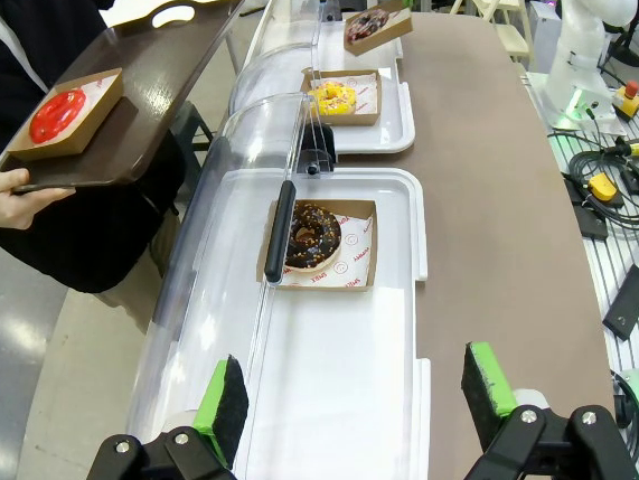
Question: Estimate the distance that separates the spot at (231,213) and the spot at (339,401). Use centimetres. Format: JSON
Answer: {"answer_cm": 29.8}

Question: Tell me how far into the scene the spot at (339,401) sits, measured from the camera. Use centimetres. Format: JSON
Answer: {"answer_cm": 41.6}

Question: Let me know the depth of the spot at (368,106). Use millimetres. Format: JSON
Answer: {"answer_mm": 680}

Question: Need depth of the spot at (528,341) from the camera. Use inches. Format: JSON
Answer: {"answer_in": 17.2}

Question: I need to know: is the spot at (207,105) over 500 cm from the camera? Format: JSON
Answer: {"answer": false}

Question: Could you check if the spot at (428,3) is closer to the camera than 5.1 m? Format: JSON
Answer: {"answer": true}

